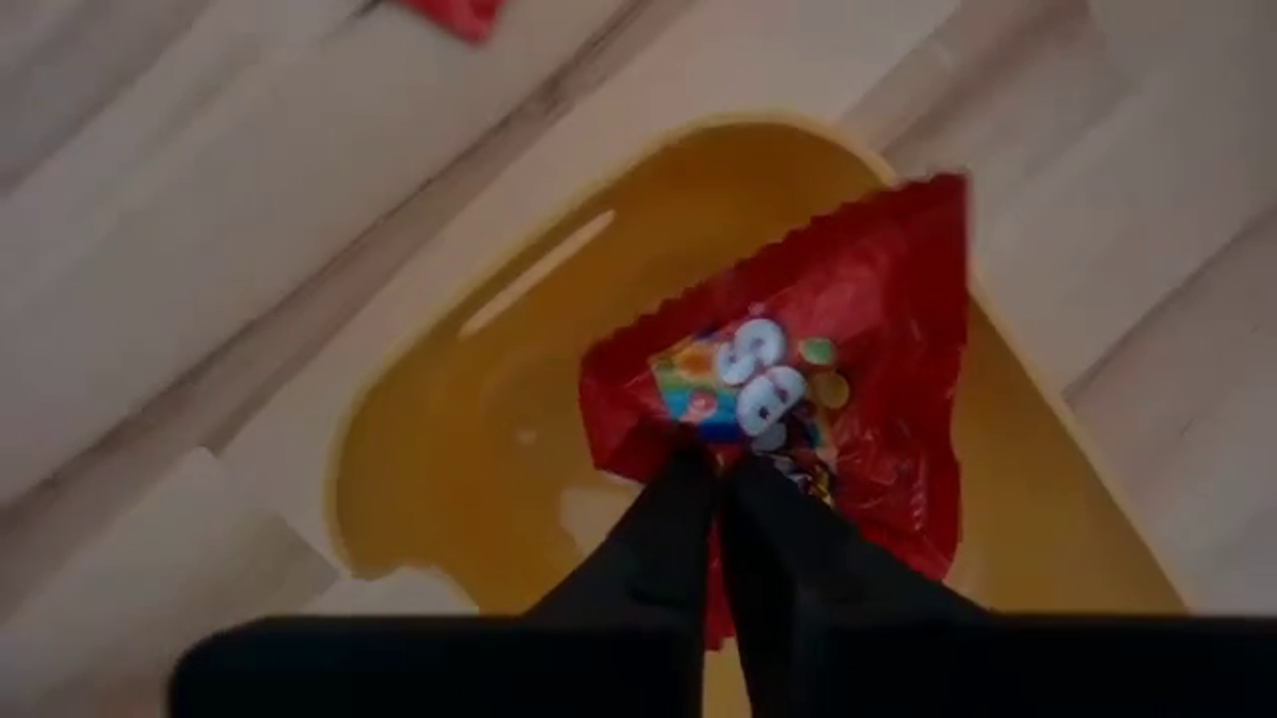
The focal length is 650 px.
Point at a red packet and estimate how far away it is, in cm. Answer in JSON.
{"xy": [787, 365], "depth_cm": 10.0}
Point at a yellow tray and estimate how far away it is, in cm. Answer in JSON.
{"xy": [503, 457], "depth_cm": 15.3}
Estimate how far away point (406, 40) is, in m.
0.145
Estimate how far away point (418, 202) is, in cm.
14.9
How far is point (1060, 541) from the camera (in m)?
0.171
